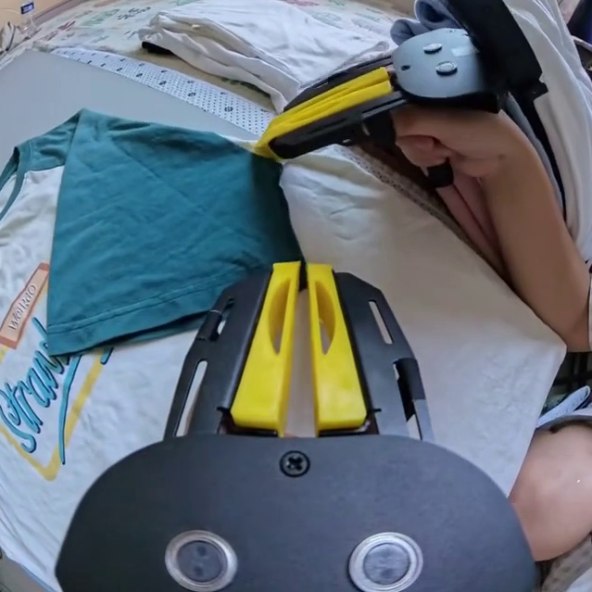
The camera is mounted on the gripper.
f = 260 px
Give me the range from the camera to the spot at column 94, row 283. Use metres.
0.155 m
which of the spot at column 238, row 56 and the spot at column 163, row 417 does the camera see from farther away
the spot at column 238, row 56
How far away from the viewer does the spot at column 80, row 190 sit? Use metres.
0.174 m
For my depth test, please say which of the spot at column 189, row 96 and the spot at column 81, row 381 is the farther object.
the spot at column 189, row 96
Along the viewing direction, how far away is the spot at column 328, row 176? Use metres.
0.223 m
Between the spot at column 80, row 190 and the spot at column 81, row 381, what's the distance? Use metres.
0.165 m
